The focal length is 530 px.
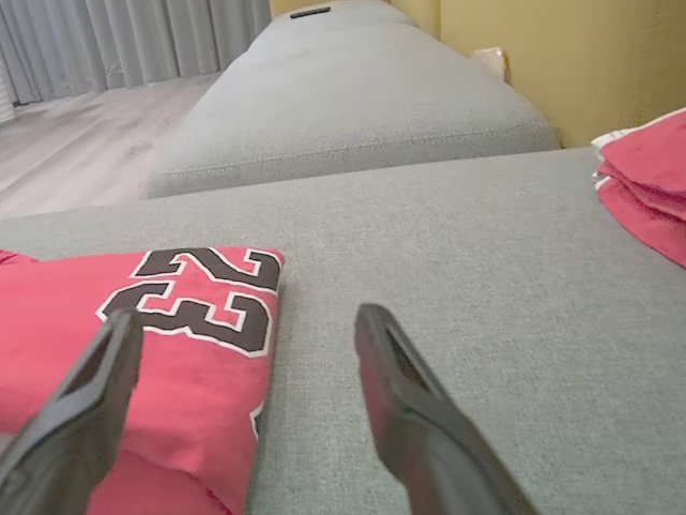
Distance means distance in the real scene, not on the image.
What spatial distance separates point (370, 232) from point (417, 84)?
1.785 ft

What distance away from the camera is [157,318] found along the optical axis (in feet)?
0.72

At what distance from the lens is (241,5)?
3573 mm

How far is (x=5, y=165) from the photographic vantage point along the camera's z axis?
2161 mm

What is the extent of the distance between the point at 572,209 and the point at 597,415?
17.7 cm

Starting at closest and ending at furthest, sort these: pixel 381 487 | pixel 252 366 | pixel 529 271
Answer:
pixel 381 487, pixel 252 366, pixel 529 271

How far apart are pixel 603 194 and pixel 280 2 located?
9.210ft

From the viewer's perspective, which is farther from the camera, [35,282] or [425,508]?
[35,282]

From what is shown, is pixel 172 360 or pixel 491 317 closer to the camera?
pixel 172 360

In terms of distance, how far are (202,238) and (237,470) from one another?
21.6 cm

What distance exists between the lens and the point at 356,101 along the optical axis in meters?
0.77

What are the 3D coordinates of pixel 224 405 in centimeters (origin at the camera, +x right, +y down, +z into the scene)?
(-4.4, 5.5, 19.0)

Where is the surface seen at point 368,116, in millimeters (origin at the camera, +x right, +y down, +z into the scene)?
(31, -186, 722)

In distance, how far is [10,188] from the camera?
1.85 m

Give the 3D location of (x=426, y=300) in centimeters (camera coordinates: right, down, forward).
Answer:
(4.1, 2.2, 27.8)

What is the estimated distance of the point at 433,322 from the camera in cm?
26.3

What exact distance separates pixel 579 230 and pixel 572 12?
0.50 metres

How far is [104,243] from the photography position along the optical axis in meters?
0.38

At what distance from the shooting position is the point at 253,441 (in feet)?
0.63

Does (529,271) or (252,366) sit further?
(529,271)

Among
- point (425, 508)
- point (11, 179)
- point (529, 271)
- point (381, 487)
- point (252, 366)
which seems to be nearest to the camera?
point (425, 508)

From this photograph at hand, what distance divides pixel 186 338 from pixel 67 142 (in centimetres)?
258.1

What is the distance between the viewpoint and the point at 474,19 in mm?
1184
